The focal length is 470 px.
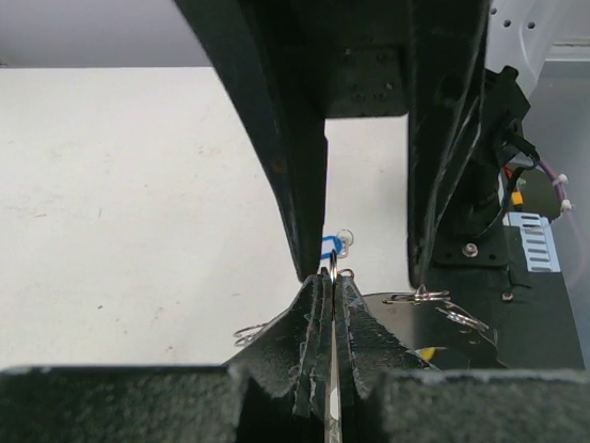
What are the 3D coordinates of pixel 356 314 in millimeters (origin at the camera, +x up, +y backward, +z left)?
(-21, -106, -14)

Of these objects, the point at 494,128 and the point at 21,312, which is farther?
the point at 21,312

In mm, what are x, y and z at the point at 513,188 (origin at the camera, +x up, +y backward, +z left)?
(32, -430, -211)

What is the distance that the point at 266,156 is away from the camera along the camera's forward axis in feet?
0.556

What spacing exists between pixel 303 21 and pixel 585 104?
20.80 inches

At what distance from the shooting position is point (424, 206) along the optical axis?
0.523ft

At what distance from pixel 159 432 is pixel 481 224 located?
44.3 centimetres

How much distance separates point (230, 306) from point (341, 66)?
0.966 feet

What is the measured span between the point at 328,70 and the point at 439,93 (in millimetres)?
53

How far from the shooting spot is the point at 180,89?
2.164 feet

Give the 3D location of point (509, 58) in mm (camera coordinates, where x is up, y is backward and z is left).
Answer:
(129, -352, -169)

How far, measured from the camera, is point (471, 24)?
125mm

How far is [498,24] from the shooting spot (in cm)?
35.6

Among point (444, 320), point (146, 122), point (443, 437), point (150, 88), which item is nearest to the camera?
point (443, 437)

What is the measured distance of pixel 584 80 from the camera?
1.865 feet

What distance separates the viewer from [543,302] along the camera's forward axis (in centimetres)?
38.3

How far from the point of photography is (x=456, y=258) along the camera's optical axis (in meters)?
0.417

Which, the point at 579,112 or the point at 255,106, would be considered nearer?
the point at 255,106

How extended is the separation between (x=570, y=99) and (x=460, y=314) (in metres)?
0.348

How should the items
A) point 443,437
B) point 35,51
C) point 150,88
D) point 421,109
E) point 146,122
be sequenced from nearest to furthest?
point 443,437
point 421,109
point 146,122
point 150,88
point 35,51

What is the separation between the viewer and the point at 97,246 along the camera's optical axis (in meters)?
0.495

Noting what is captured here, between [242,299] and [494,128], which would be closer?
[494,128]

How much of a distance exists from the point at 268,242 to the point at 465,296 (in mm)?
195
